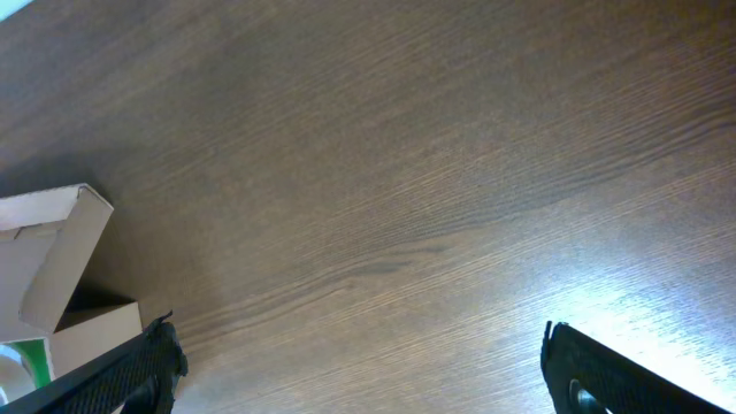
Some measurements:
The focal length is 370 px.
[request] hmm, the box at (58, 211)... left of my hand or right?
[reply] left
[request] how far till the fingertips are even with the box at (58, 211)
[reply] around 277 millimeters
